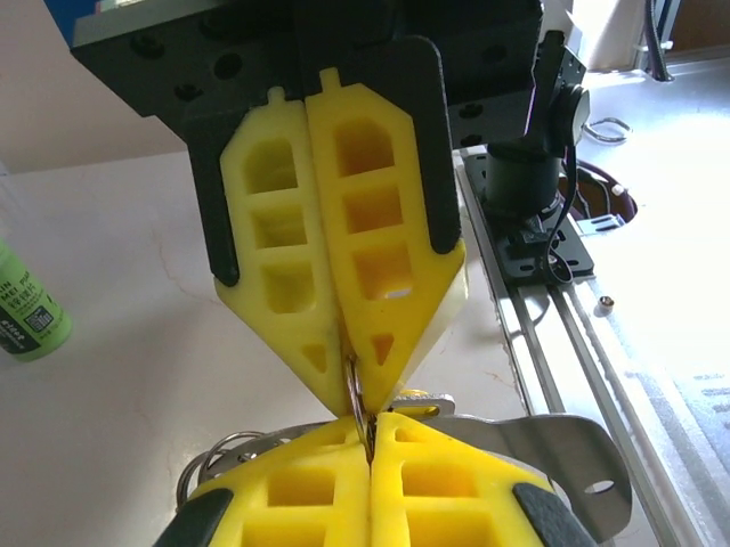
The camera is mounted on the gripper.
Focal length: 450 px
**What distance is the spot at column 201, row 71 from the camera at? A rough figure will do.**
Looking through the camera, the spot at column 201, row 71 is about 10cm away.

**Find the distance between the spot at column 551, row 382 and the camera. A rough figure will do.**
The image puts the spot at column 551, row 382 at a depth of 29cm.

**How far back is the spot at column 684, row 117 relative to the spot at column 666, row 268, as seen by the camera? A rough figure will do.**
From the camera, the spot at column 684, row 117 is more distant than the spot at column 666, row 268 by 16cm.

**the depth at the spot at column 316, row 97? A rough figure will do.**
Relative to the camera, the spot at column 316, row 97 sits at a depth of 8cm.

